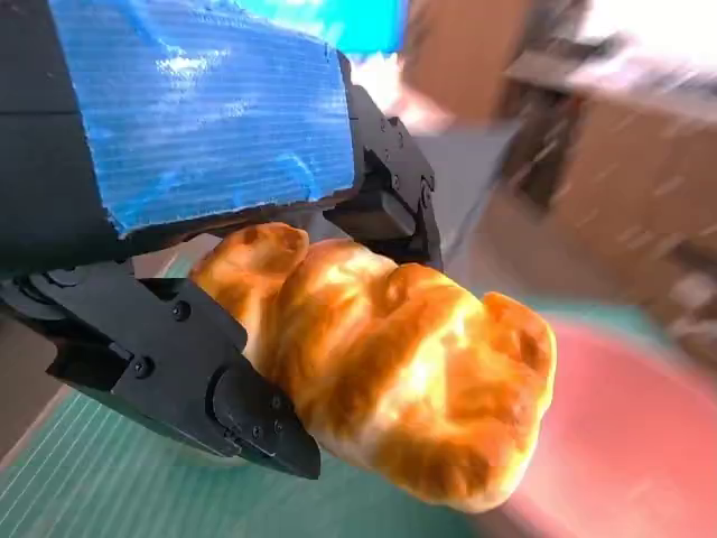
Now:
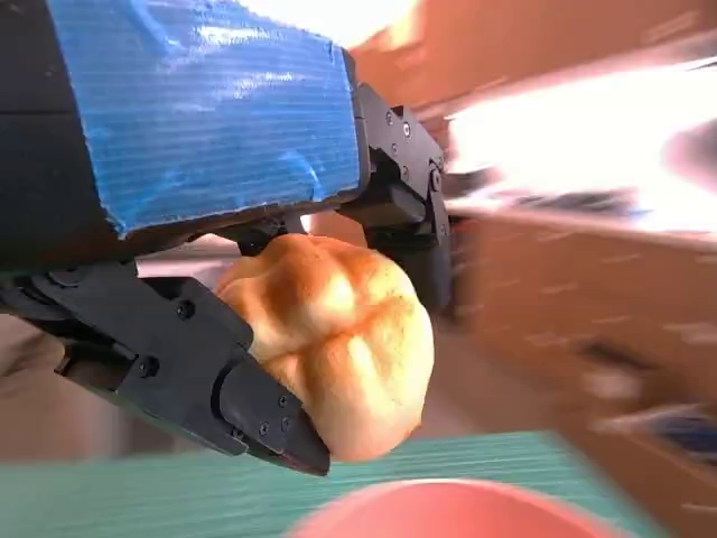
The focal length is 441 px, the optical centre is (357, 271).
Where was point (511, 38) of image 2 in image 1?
out of view
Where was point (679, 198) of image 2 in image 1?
out of view
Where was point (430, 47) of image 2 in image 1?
out of view
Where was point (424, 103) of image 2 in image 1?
out of view
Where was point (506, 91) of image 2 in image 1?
out of view
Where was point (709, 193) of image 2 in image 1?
out of view
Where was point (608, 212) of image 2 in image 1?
out of view
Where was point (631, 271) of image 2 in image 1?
out of view
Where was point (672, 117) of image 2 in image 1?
out of view
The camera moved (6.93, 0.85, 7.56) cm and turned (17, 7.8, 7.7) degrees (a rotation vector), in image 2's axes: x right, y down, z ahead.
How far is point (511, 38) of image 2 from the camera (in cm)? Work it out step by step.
Same point in image 1: out of view, so can't triangulate
Depth ≈ 215.0 cm
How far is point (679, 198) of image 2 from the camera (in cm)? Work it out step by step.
Same point in image 1: out of view, so can't triangulate
Depth ≈ 166.6 cm
